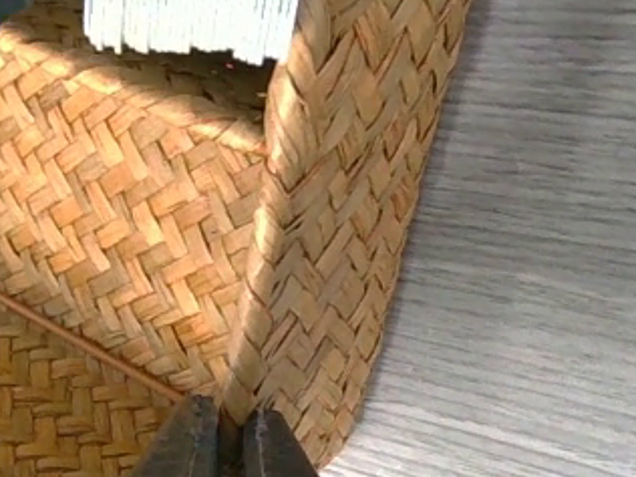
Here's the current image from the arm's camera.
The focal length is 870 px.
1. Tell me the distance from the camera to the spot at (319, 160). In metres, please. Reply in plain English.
Approximately 0.124 m.
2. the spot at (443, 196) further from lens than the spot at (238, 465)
yes
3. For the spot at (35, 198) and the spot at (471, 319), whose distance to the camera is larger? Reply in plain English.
The spot at (35, 198), it's more distant.
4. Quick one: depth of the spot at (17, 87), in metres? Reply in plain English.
0.202 m from the camera.
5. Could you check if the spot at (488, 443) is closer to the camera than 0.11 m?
no
